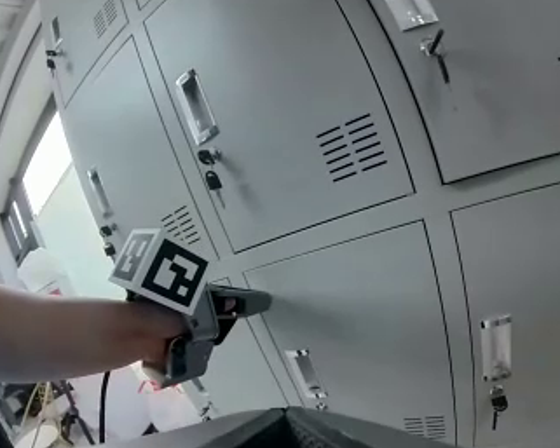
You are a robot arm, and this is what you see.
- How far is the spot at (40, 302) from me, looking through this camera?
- About 0.193 metres.
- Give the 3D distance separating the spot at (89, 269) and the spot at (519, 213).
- Roughly 2.622 metres in a straight line.
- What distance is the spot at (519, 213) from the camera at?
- Roughly 0.236 metres.
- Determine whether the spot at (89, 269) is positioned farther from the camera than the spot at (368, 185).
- Yep
